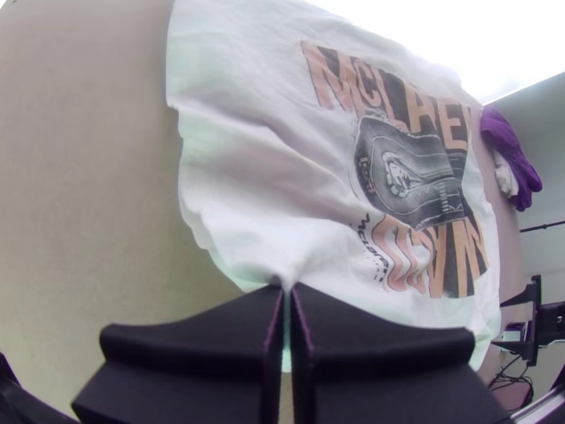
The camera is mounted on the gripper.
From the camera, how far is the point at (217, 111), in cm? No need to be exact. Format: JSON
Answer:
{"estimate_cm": 20}
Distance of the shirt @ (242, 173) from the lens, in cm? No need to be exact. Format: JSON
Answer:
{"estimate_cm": 20}
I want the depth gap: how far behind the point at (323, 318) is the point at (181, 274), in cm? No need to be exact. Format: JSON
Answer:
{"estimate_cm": 12}
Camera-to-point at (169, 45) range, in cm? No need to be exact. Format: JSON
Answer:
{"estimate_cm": 19}
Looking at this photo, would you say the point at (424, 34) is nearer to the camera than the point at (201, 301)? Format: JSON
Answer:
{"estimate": false}
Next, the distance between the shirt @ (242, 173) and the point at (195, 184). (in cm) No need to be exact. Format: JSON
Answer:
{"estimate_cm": 4}
